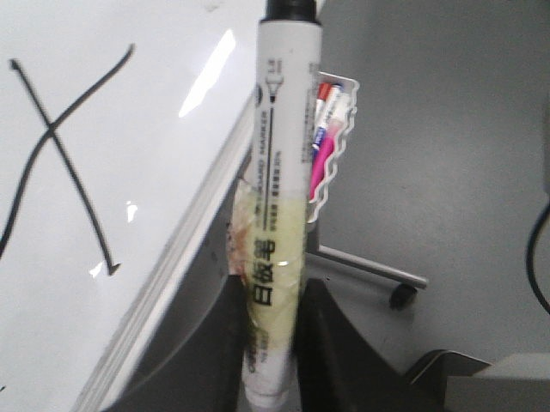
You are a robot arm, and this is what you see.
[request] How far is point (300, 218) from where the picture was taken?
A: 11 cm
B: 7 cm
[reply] A
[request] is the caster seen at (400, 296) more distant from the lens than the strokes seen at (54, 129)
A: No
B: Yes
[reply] B
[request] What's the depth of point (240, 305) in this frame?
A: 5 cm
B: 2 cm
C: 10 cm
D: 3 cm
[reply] C
